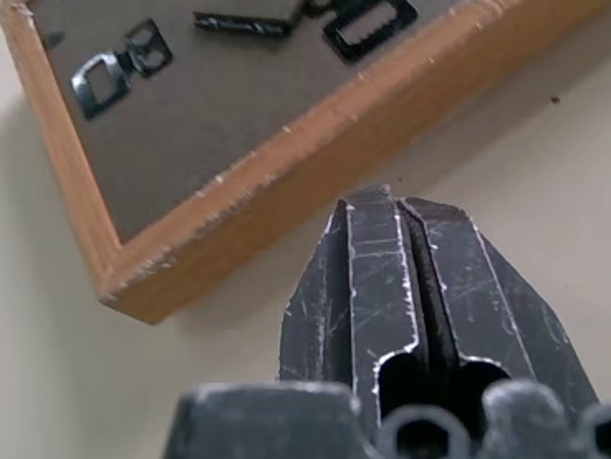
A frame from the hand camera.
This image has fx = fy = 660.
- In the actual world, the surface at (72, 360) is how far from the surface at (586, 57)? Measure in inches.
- 5.6 in
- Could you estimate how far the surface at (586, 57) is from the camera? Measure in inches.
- 5.8 in
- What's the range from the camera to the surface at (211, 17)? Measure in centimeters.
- 15.8 cm
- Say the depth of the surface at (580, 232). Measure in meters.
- 0.131 m
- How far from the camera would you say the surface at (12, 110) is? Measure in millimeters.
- 223 mm
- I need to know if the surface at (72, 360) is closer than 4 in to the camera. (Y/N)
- N
